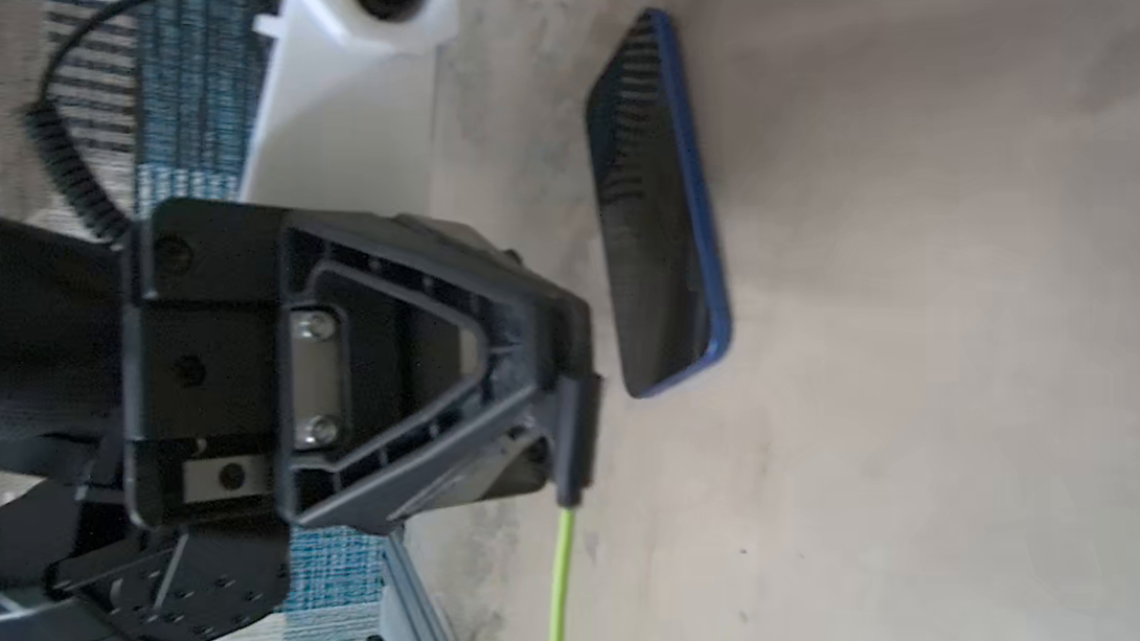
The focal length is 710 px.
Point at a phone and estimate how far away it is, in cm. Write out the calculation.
Pixel: (670, 302)
Edge pixels: (628, 30), (681, 380)
Size in pixels = sqrt((681 - 628)^2 + (380 - 30)^2) = 354 px
Physical size: about 15.5 cm
Depth = focal length * physical size / size in pixels = 710 * 15.5 / 354 = 31.1 cm
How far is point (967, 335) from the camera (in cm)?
18.2
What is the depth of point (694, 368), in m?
0.281
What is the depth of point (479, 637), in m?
0.512
